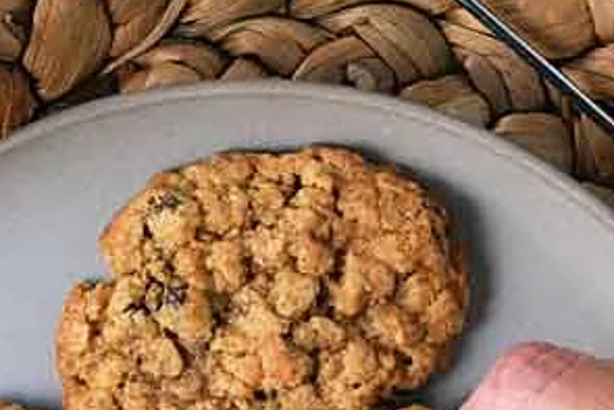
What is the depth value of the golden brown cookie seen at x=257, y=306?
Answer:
Approx. 56.5 cm.
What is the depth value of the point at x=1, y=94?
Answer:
Approx. 60.6 cm.
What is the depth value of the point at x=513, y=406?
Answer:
Approx. 52.4 cm.
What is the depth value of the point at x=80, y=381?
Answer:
Approx. 56.9 cm.
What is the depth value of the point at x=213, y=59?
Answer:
Approx. 61.1 cm.
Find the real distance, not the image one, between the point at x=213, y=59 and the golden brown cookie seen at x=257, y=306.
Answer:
Approx. 6.8 cm.
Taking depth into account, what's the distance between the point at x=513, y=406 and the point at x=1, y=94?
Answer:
Approx. 13.3 cm.
